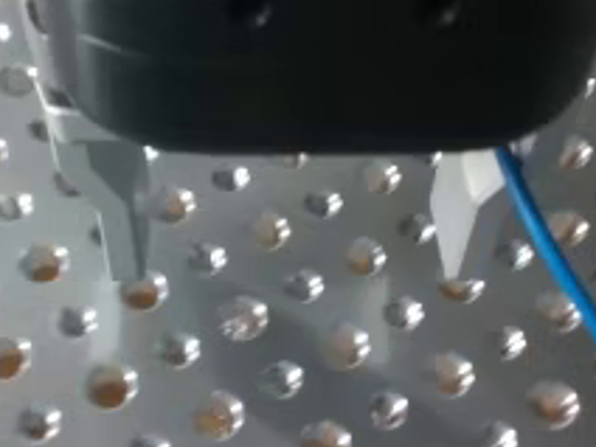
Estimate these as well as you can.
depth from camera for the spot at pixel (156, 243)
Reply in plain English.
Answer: Roughly 16.9 cm.
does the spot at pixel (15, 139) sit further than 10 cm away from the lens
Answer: yes
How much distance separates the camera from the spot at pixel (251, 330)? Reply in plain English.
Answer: It's roughly 16.4 cm from the lens.
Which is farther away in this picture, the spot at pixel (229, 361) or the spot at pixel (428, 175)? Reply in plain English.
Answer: The more distant is the spot at pixel (428, 175).
